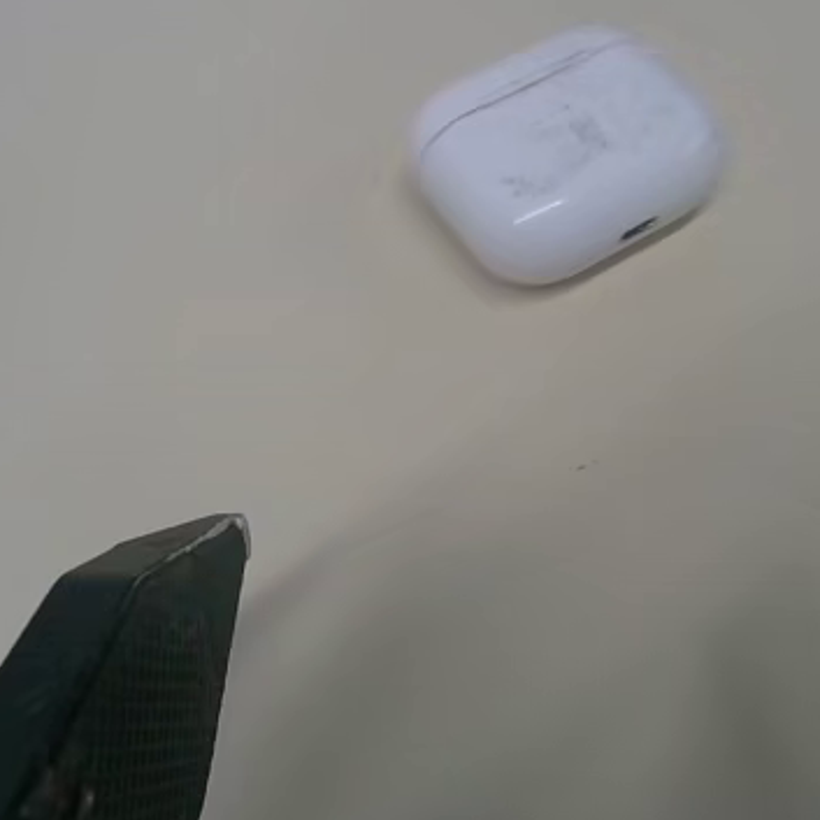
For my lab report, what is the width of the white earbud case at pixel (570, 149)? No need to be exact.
5 cm.
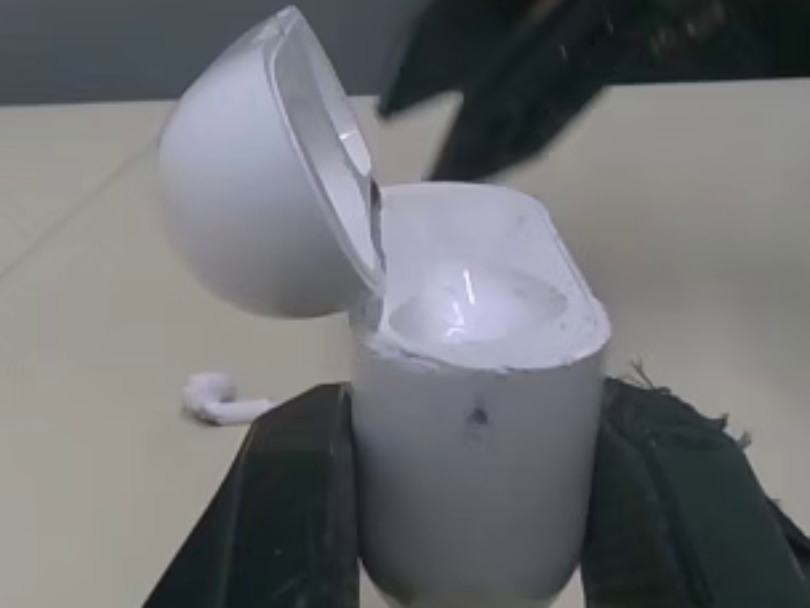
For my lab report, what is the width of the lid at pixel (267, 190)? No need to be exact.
2 cm.
